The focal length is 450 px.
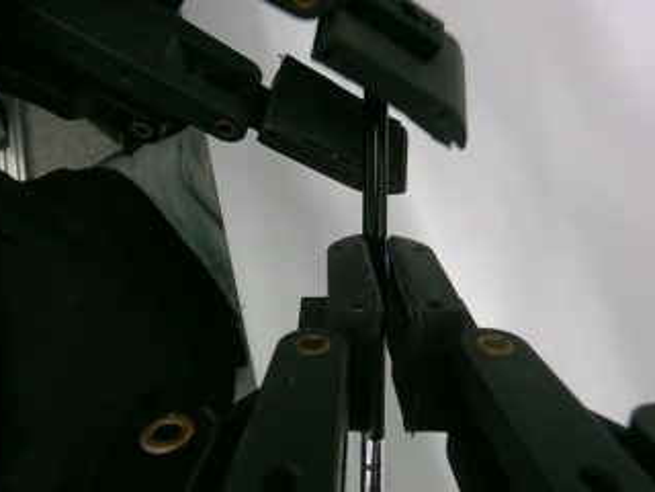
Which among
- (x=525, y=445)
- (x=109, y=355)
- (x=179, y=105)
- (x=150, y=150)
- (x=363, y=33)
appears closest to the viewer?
(x=525, y=445)

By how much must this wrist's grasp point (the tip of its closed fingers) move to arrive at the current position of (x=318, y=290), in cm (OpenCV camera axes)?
(-1.5, 1.3, 8.9)

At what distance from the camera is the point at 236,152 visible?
8.96 inches

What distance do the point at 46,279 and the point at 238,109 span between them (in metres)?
0.205

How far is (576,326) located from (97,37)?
181mm

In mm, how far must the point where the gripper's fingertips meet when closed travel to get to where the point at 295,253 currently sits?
100

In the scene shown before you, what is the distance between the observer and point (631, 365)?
16.2 cm

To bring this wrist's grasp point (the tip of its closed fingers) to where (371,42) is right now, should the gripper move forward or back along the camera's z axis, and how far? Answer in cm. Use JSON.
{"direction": "back", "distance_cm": 4.1}

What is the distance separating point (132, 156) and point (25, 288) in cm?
17.4

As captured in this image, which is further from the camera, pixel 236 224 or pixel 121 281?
pixel 121 281

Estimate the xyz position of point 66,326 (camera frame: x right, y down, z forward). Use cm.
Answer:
(-14.4, 4.5, 24.8)

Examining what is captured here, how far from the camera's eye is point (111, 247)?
289 mm

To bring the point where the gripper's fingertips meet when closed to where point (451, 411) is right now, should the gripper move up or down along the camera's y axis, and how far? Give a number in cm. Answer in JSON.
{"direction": "down", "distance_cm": 2.0}

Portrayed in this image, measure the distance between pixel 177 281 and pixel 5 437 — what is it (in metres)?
0.120

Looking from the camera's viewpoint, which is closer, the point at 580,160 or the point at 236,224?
the point at 580,160

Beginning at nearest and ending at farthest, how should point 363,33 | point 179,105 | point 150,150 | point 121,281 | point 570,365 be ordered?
point 363,33
point 179,105
point 570,365
point 121,281
point 150,150

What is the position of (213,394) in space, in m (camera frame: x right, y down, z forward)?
(-0.071, 0.094, 0.281)

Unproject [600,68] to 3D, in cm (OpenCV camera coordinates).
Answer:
(11.4, -7.4, 18.2)

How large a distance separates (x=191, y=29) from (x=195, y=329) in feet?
0.686

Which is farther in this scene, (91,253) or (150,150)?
(150,150)

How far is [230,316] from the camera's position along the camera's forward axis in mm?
304

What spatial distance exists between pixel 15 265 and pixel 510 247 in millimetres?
264

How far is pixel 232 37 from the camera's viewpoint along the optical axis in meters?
0.240

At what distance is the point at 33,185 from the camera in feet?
1.017

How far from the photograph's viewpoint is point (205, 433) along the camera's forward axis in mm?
52

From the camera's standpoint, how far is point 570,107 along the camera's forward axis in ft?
0.602

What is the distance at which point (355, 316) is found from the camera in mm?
73
